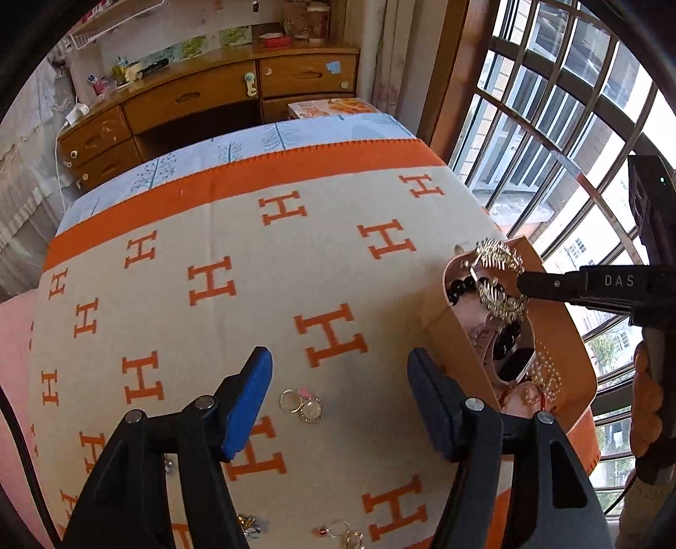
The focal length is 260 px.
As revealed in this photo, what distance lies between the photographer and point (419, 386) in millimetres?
94

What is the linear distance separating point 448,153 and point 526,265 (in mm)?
721

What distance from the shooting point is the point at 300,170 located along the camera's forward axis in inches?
11.80

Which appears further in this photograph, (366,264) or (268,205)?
(268,205)

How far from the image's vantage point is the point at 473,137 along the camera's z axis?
0.69 metres

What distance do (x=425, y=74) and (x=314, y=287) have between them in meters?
0.81

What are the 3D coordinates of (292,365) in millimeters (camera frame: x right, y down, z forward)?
(-33, 59, 188)

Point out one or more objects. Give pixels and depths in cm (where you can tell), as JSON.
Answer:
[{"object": "box", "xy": [562, 338]}, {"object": "blanket", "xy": [211, 236], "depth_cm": 24.4}]

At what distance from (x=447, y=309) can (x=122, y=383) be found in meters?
0.28

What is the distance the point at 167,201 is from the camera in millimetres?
270

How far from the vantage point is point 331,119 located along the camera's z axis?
385mm

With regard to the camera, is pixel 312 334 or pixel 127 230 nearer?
pixel 312 334

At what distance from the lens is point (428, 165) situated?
0.33 meters

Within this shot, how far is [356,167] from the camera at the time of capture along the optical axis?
309 millimetres

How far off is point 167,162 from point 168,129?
0.62m

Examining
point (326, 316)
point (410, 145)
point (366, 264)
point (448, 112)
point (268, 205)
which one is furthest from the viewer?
point (448, 112)

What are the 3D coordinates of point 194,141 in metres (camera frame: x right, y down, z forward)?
(-0.551, -0.561, 0.781)

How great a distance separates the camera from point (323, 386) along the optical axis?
0.594ft
